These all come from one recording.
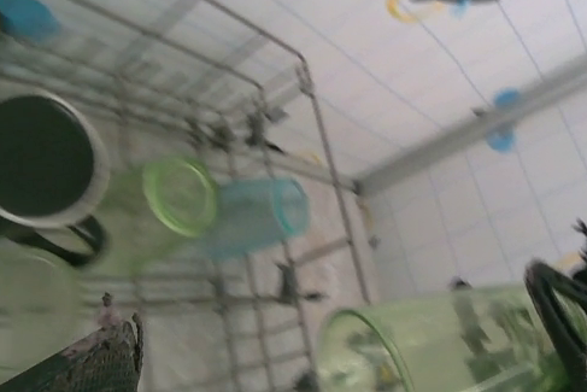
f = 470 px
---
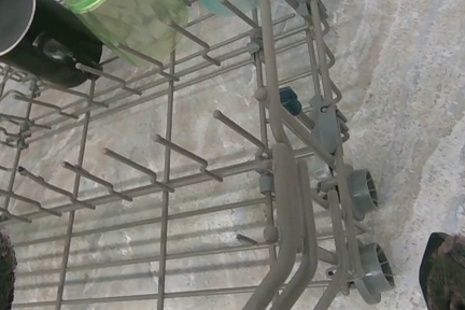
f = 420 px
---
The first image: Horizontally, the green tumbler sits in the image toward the right.
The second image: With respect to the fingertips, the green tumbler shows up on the left side of the frame.
